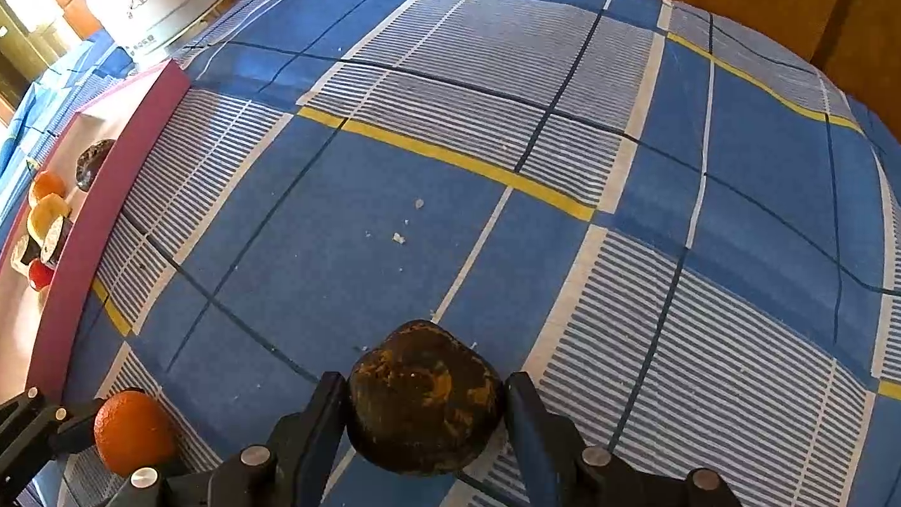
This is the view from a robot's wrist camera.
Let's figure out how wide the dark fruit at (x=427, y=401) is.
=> Roughly 1.8 inches
